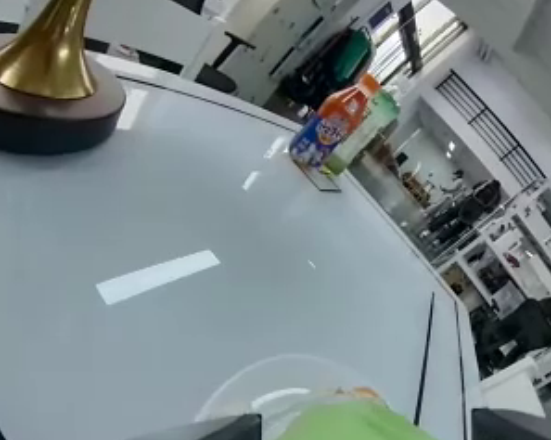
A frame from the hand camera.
### what depth is point (451, 36) at
(Unit: cm)
Around 573.0 cm.

### So how far away from us is point (184, 336) in this picture in cm?
13.3 cm.

### Point (301, 184) is how far from the camera in cm?
The depth is 39.6 cm.

### Is point (258, 52) or is point (331, 168) the farther one from the camera?
Point (258, 52) is the more distant one.

### depth from camera for point (234, 284)
(Unit: cm)
The depth is 18.1 cm.

### From this vantage point, how far off is point (216, 323) in cm?
The depth is 15.0 cm.

